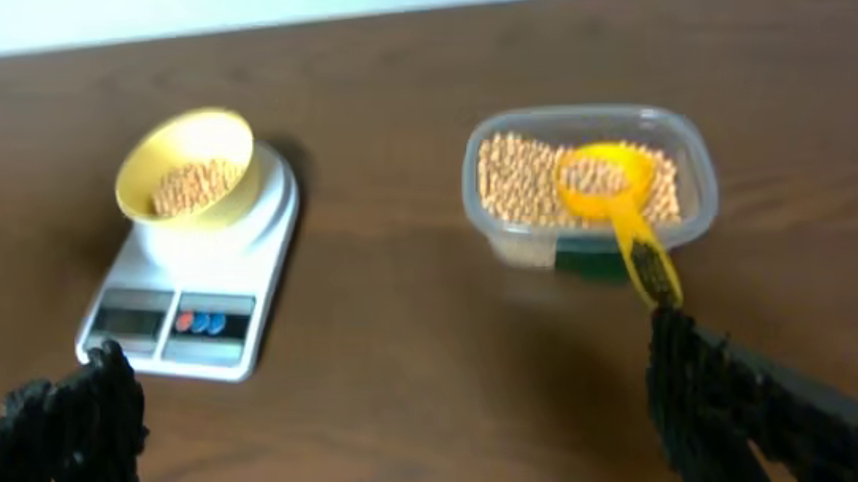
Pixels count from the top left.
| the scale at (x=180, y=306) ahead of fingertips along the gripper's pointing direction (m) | 0.261 |
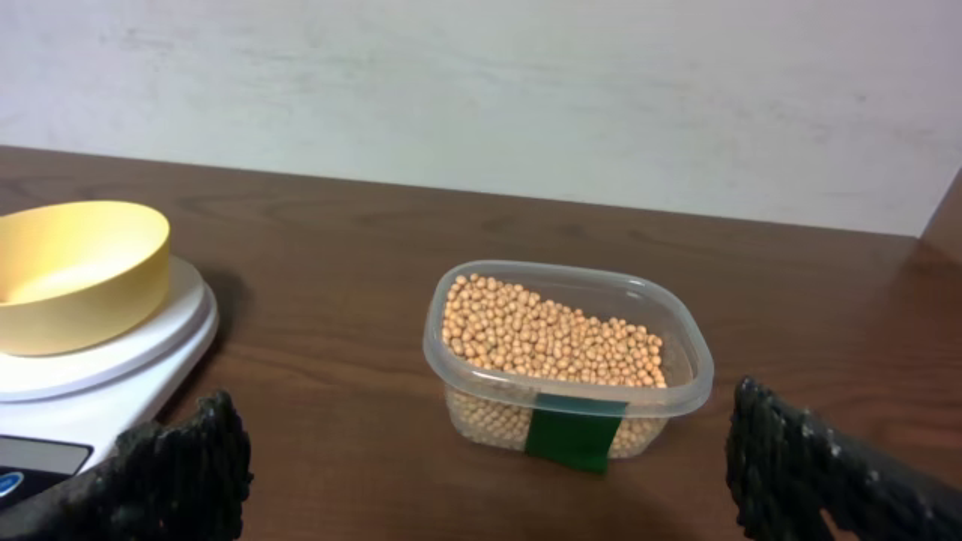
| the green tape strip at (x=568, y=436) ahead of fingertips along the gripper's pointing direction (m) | 0.135 |
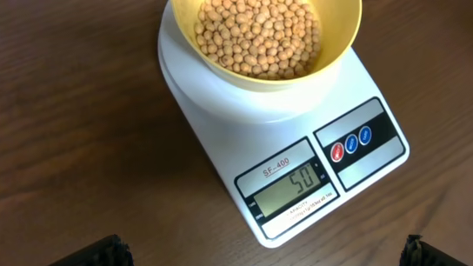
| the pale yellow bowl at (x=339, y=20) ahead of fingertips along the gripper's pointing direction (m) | 0.147 |
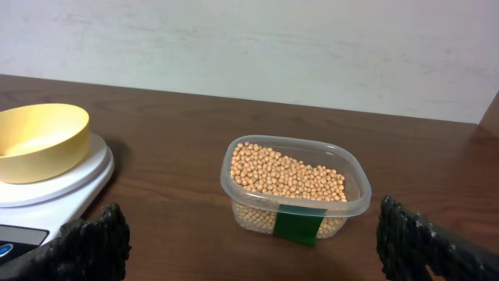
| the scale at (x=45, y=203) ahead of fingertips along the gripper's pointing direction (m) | 0.144 |
